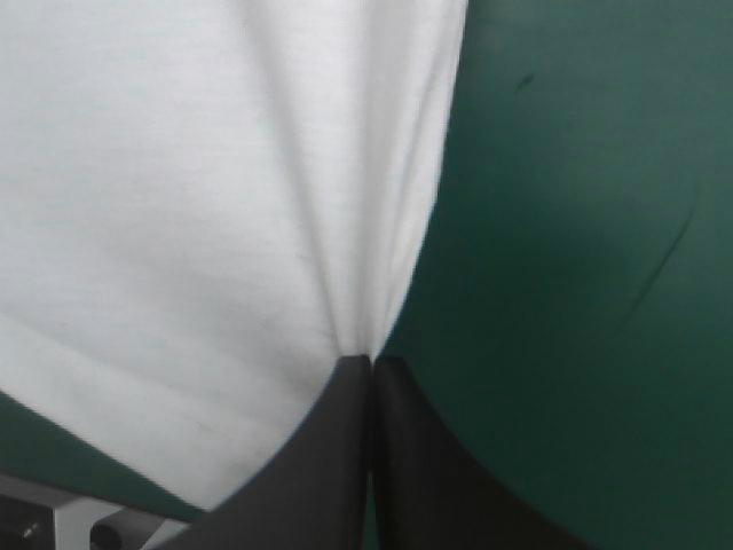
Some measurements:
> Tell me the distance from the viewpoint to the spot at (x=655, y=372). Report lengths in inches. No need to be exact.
about 7 in
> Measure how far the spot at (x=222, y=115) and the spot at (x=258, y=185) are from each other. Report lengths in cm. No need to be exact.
about 2 cm
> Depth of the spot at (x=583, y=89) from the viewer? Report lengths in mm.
about 153 mm
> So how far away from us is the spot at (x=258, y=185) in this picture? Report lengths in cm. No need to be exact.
about 16 cm
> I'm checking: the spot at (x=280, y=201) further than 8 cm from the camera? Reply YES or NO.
YES
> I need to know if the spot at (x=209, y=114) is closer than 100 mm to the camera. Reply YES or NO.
NO
